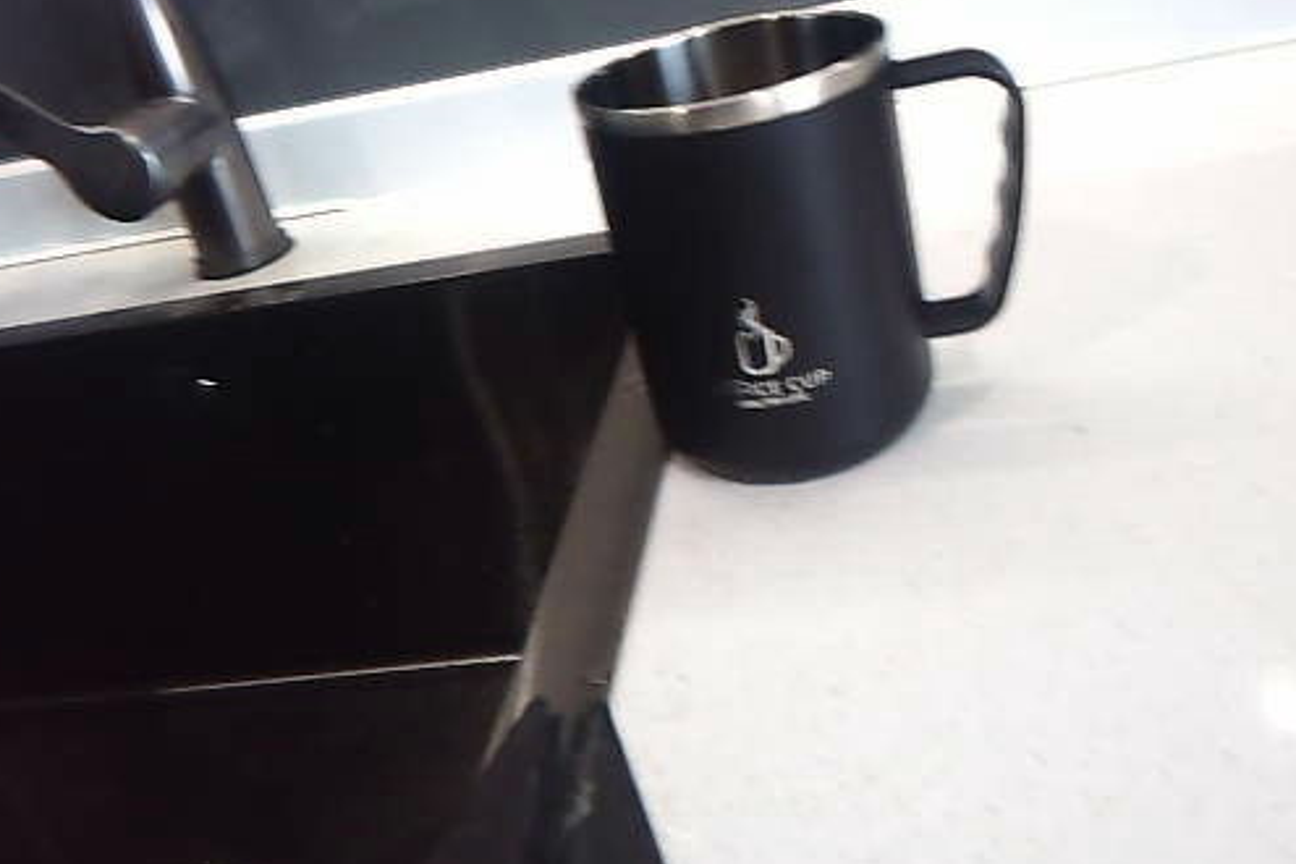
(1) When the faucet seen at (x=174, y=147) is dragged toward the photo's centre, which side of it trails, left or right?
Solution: left
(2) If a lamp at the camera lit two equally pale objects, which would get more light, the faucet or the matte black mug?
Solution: the matte black mug
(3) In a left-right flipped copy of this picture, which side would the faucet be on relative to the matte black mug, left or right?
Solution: right
